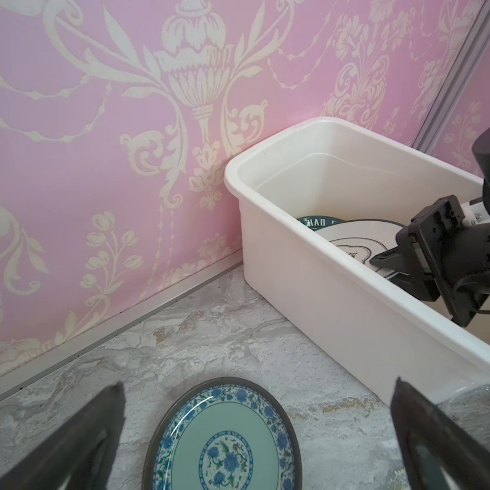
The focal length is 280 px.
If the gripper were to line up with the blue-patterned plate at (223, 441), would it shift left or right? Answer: left
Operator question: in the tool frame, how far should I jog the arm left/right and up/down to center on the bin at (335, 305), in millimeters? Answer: 84 mm to the right / 98 mm down
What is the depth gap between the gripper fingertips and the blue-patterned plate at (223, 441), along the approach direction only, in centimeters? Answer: 10.9 cm
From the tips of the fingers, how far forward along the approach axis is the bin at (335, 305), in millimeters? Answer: 166 mm
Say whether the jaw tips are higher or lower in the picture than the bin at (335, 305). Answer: lower
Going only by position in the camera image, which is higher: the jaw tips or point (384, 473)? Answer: the jaw tips
